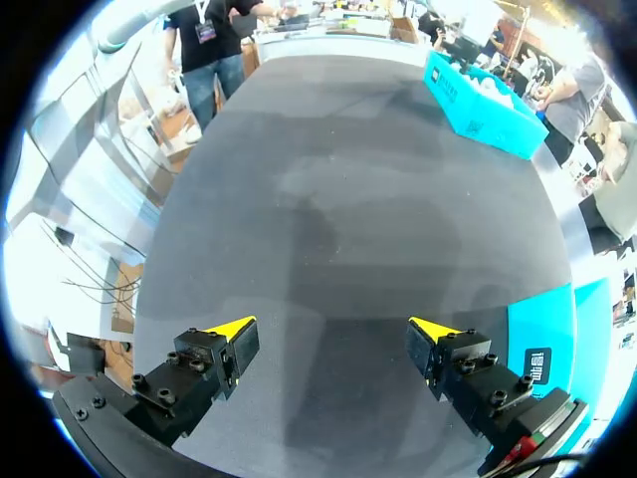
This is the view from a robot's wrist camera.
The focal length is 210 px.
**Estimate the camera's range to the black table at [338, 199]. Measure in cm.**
32.1 cm

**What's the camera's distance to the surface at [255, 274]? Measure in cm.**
27.4 cm

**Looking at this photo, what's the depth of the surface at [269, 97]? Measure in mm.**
463 mm

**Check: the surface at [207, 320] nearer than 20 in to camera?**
yes

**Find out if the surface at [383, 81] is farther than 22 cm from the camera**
yes

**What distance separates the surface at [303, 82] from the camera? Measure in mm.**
500 mm

